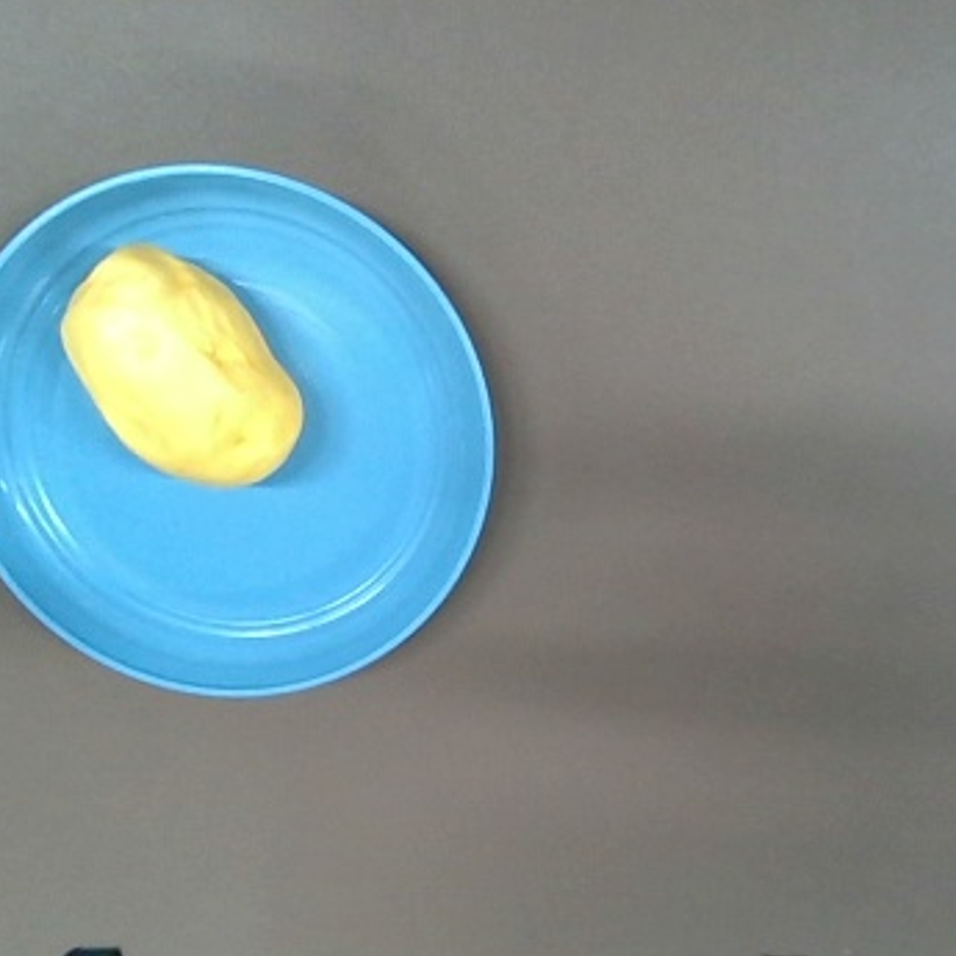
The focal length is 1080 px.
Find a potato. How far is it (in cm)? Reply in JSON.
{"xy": [181, 367], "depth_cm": 35.9}
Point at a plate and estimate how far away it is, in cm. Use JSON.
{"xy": [378, 586], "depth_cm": 43.0}
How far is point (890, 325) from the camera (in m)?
0.42
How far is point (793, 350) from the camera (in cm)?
42.4
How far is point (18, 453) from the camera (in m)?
0.40
